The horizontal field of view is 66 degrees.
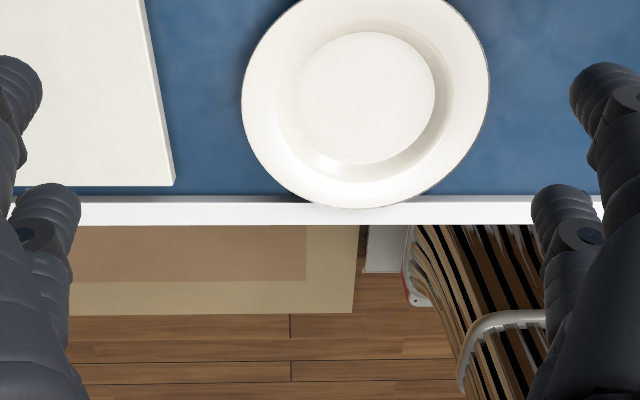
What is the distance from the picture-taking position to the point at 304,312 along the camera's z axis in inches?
63.93

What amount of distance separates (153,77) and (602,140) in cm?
31.0

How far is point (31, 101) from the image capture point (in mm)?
115

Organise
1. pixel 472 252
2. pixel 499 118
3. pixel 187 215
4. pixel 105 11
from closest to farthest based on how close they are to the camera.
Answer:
pixel 105 11
pixel 499 118
pixel 187 215
pixel 472 252

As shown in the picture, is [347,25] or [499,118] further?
[499,118]

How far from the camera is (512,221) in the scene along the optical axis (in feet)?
1.42

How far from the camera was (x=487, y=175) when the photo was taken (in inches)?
16.46

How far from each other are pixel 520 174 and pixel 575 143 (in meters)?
0.05

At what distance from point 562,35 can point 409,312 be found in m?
1.42

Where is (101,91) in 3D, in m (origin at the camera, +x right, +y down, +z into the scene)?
(-0.154, -0.077, 0.348)

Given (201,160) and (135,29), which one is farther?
(201,160)

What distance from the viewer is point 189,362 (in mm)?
1799

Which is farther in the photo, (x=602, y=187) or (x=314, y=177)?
(x=314, y=177)

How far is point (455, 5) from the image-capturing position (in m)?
0.34

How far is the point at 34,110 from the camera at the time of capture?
0.12 metres

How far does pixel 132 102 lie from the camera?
354mm

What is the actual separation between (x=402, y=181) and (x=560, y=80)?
0.14 meters

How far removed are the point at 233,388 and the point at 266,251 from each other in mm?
747

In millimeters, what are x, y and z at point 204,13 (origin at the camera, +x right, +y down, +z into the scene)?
(-78, -126, 333)

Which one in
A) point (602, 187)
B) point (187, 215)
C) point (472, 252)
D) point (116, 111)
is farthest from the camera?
point (472, 252)

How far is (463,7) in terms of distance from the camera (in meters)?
0.34

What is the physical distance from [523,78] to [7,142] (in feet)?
1.16

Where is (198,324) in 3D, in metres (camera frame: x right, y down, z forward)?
(-0.413, 0.424, 1.677)
